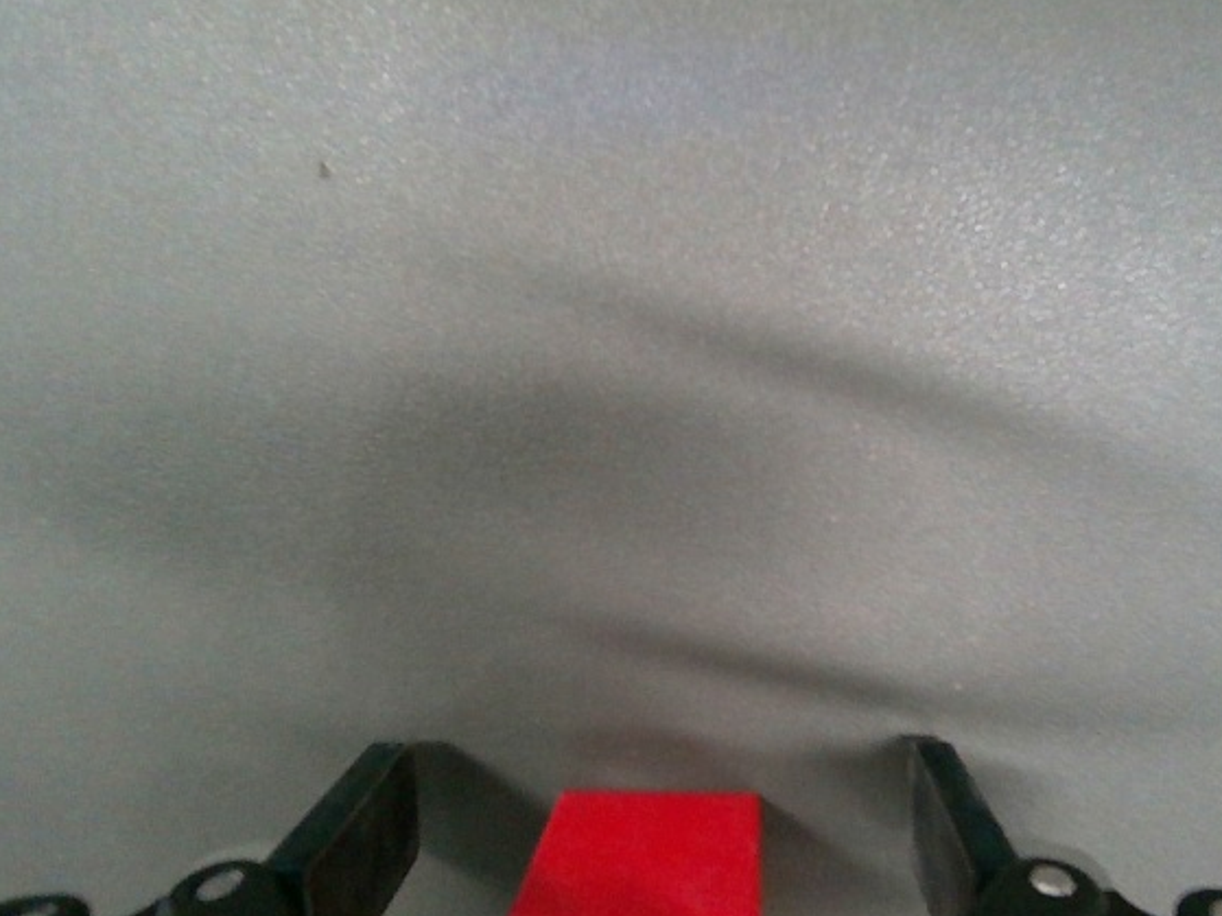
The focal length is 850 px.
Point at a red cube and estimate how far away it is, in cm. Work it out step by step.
Pixel: (639, 893)
Endpoints: (521, 894), (759, 894)
Apparent size = 759 - 521 = 238 px
Actual size ≈ 3.5 cm
Depth = focal length × actual size / apparent size = 850 × 3.5 / 238 = 12.5 cm
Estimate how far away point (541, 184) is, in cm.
13.5
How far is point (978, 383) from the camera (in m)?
0.137
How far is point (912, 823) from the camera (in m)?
0.147
